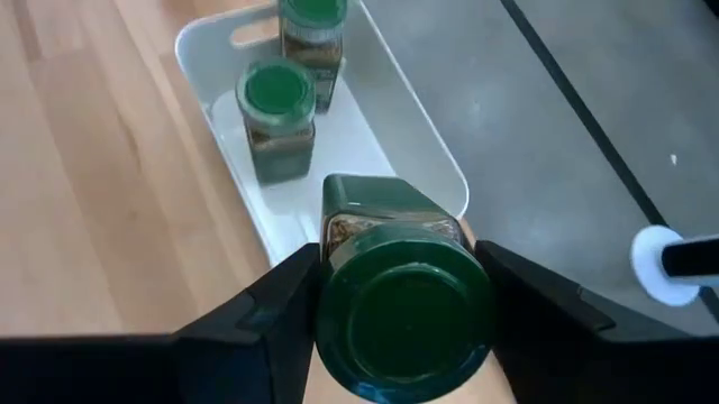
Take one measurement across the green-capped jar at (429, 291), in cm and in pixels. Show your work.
Physical span ≈ 4.0 cm
Edges: (324, 286), (492, 295)
Span in pixels = sqrt((492 - 324)^2 + (295 - 286)^2) = 168 px
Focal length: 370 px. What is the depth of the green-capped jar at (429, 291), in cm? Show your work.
Depth = focal length * physical span / span in pixels = 370 * 4.0 / 168 = 8.8 cm
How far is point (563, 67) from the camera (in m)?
1.570
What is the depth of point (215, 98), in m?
0.310
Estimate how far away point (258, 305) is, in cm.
6.8
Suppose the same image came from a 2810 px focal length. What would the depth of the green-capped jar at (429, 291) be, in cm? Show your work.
Depth = focal length * physical span / span in pixels = 2810 * 4.0 / 168 = 66.9 cm
